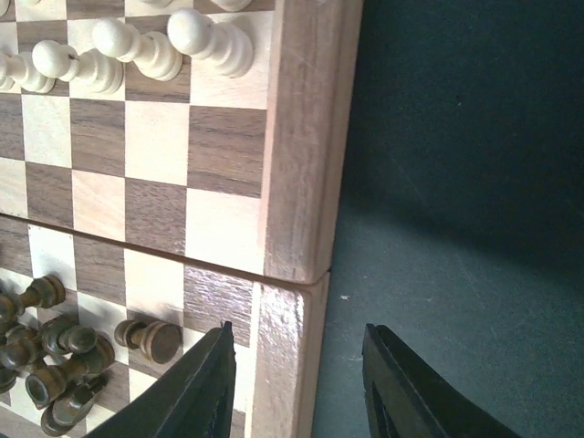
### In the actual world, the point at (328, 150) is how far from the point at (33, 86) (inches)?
5.2 inches

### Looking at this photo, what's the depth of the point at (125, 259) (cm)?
15.1 centimetres

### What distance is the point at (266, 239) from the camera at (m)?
0.121 metres

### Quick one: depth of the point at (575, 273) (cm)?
11.5 centimetres

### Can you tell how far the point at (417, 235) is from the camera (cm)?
13.1 centimetres

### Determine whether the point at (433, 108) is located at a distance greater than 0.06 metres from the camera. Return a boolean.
true

